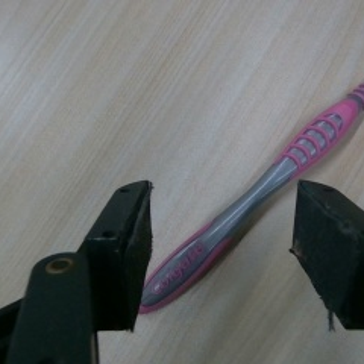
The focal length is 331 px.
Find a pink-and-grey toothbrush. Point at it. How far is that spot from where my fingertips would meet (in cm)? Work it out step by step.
Where the fingertips would meet: at (225, 204), depth: about 11.4 cm
Pink-and-grey toothbrush: at (271, 183), depth: about 13.4 cm
Forward = object depth - fingertip depth = 13.4 - 11.4 = 2.0 cm
Right of the fingertips: about 2.0 cm
Down from the fingertips: about -0.7 cm
Total distance = sqrt(forward^2 + right^2 + down^2) = sqrt(2.0^2 + 2.0^2 + (-0.7)^2) = 2.9 cm
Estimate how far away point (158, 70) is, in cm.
16.1
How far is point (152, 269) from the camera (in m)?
0.141
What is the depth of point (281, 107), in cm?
14.4
